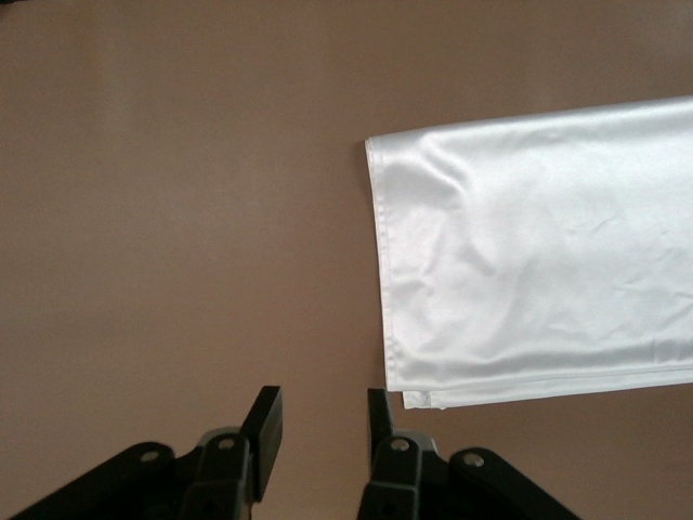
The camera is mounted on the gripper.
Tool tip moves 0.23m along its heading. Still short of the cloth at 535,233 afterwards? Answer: yes
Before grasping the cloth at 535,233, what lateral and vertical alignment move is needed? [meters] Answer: 0.239m to the right and 0.070m up
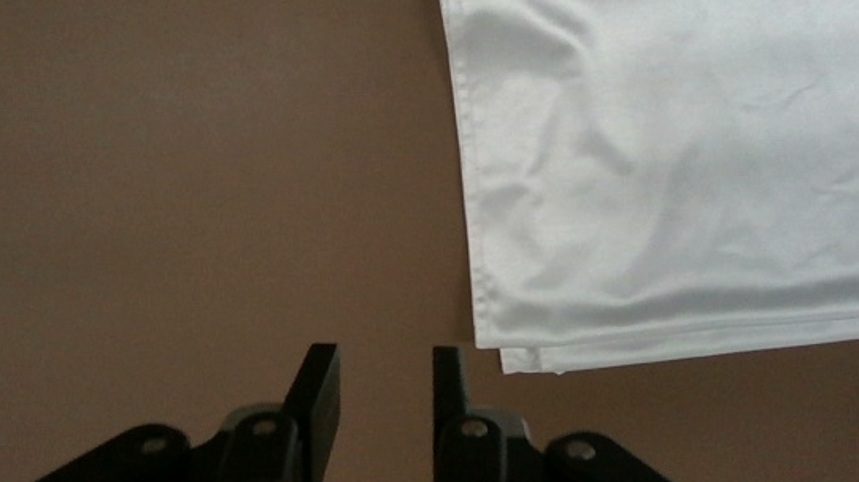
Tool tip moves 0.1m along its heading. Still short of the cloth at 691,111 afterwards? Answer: yes
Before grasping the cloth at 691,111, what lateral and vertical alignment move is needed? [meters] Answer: 0.232m to the right and 0.078m up
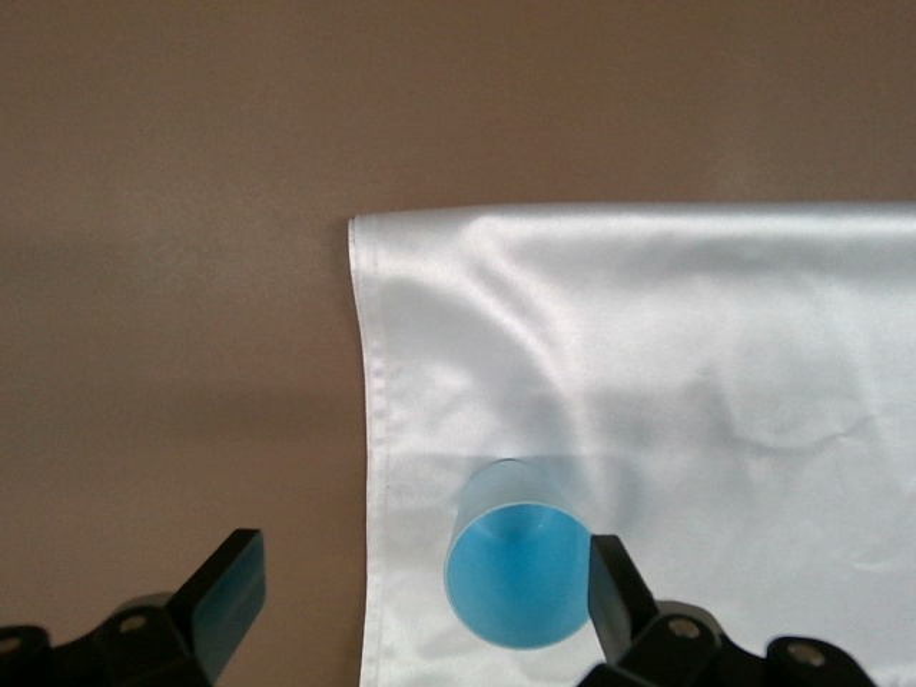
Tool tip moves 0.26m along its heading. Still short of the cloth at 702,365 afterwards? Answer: no
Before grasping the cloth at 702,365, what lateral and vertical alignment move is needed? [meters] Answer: 0.151m to the right and 0.039m up
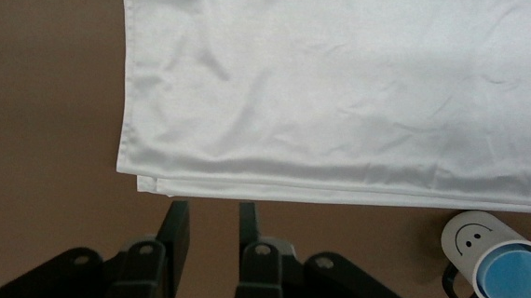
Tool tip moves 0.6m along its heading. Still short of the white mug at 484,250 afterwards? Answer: no
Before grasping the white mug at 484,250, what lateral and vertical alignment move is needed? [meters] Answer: 0.317m to the right and 0.151m down
